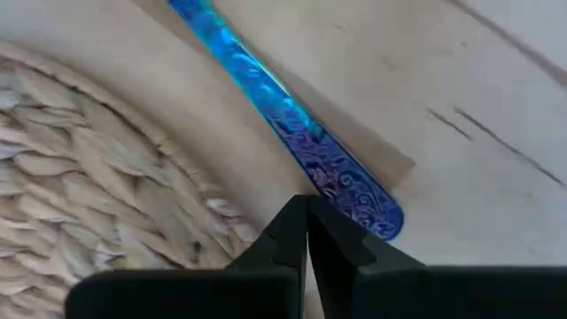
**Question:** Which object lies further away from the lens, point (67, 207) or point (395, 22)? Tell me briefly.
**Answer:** Point (67, 207).

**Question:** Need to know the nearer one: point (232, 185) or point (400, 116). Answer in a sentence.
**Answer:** That would be point (400, 116).

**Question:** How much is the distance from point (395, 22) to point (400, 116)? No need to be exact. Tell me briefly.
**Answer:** 28 mm or so.

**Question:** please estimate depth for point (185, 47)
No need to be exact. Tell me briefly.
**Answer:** Somewhere near 104 mm.

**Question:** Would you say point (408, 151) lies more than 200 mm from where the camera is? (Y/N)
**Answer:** N

